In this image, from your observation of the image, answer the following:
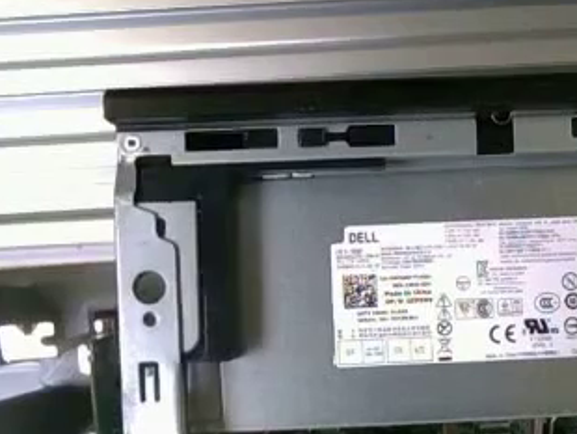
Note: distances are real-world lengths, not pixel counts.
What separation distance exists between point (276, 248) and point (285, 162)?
2.6cm

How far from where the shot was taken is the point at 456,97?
0.215m

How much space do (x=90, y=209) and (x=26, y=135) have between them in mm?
51

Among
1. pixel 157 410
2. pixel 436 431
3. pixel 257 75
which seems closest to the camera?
pixel 157 410

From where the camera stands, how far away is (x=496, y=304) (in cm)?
21.7

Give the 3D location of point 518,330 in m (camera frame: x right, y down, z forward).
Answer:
(0.070, 0.034, 0.215)

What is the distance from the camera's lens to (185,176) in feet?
0.718

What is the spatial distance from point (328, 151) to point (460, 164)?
40mm

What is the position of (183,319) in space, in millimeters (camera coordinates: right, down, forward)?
(-30, 29, 212)

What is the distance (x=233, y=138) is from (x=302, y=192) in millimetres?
26

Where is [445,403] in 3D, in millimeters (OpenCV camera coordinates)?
(48, 56, 215)

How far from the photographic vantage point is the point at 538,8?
38.3cm

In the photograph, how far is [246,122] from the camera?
0.722 feet

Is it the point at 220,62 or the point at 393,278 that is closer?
the point at 393,278

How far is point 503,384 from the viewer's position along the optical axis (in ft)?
0.702

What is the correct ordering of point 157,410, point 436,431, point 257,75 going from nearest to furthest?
point 157,410 < point 436,431 < point 257,75

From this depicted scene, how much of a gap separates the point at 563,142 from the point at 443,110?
3.6 cm

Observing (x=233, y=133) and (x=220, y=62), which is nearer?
(x=233, y=133)

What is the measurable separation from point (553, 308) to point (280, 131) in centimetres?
9.7

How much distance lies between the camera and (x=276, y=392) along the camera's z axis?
220mm

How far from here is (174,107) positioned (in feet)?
0.725

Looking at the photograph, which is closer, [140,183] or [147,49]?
[140,183]

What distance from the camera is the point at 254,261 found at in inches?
8.86
